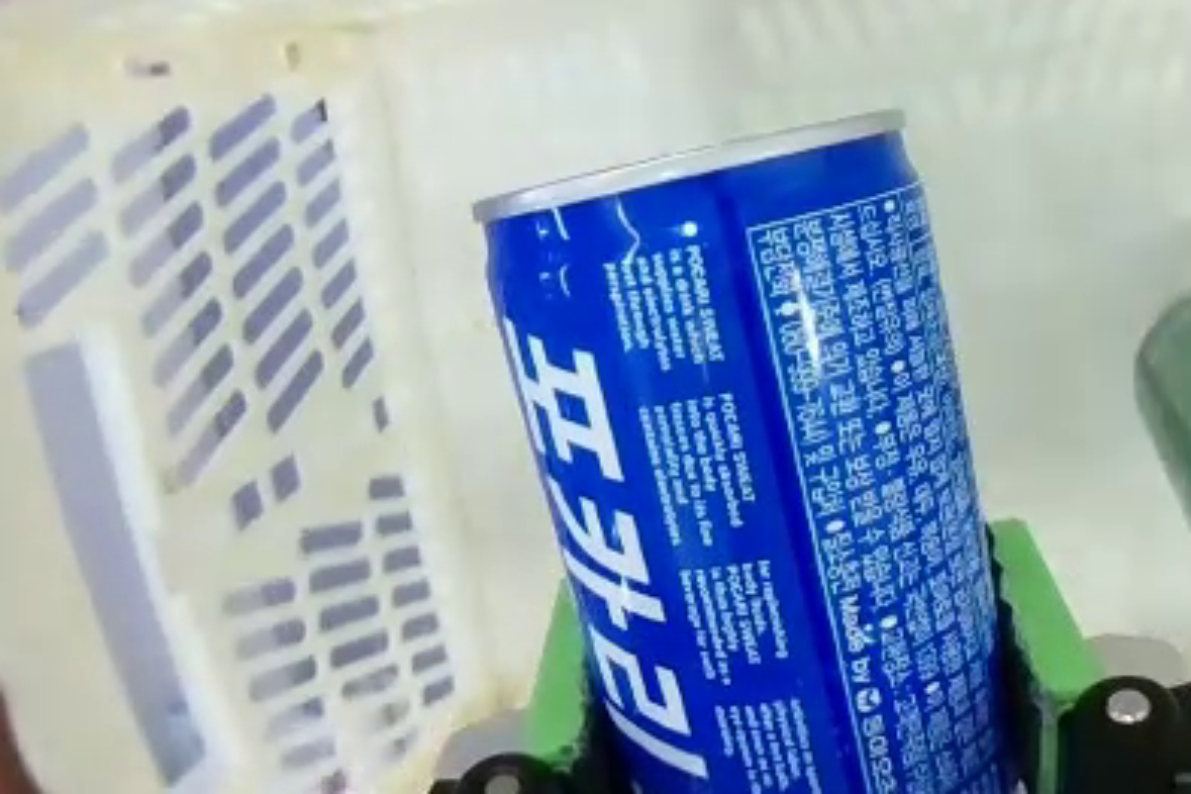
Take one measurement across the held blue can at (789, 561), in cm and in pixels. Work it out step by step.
True span ~ 4.9 cm
Edge pixels: (580, 605), (983, 521)
Span in the image = sqrt((983 - 580)**2 + (605 - 521)**2) = 412 px
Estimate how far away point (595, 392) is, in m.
0.12
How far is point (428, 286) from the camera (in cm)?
33.6
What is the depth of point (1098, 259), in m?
0.30
